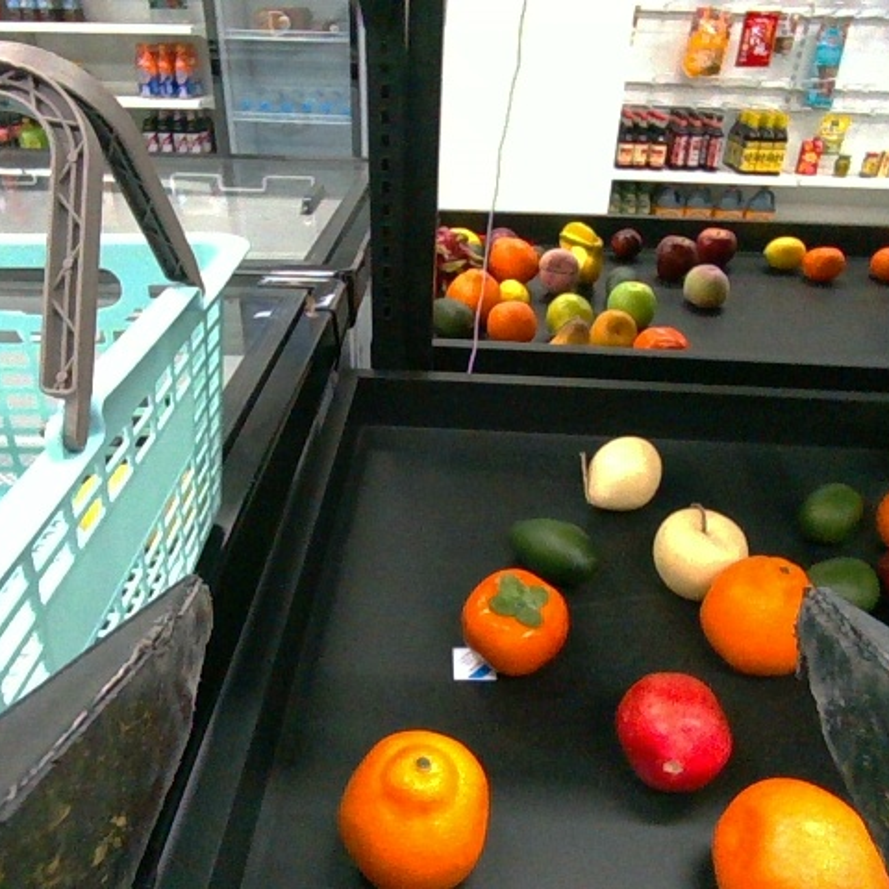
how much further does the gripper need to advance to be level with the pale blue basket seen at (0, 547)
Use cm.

8.5

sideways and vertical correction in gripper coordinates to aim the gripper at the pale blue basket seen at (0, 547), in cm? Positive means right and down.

(-12.9, 5.4)

